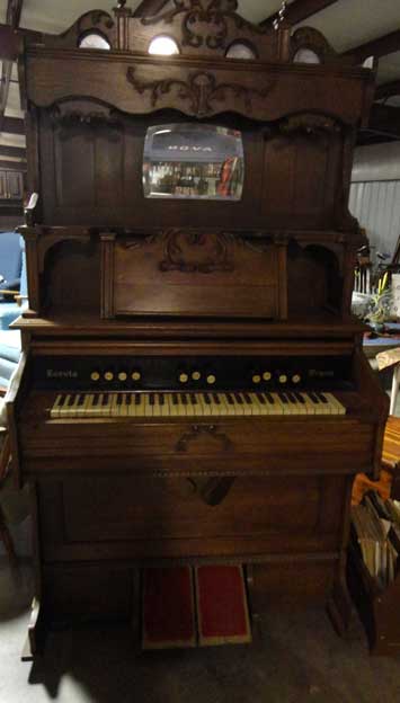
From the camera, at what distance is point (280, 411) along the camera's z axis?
151cm

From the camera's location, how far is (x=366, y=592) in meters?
1.80

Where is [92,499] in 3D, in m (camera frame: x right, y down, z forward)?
(-0.39, 0.54, 1.75)

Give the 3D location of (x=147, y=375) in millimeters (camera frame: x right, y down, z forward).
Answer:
(-177, 81, 1600)

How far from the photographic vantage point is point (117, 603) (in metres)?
1.87

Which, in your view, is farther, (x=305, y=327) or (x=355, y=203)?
(x=355, y=203)

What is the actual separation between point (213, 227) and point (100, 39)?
2.28 ft

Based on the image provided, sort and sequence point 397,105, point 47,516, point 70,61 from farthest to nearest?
point 397,105
point 47,516
point 70,61

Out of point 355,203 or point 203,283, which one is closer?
point 203,283

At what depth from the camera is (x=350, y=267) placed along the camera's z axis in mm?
1676

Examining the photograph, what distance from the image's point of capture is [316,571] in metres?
1.93

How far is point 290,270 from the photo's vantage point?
1.85 meters

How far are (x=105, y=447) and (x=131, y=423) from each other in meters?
0.11

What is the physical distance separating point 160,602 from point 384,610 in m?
0.81

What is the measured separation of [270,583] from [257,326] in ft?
3.56

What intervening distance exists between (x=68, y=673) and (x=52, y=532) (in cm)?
46

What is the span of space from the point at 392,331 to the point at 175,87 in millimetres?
2646

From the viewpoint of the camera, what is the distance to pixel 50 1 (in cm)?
314

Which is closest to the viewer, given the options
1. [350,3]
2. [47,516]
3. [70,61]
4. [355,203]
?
[70,61]

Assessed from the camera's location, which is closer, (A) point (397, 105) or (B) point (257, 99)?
(B) point (257, 99)

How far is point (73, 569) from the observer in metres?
1.80

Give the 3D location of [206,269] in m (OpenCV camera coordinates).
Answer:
(0.02, -0.28, 1.62)

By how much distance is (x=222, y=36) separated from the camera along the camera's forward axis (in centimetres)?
155
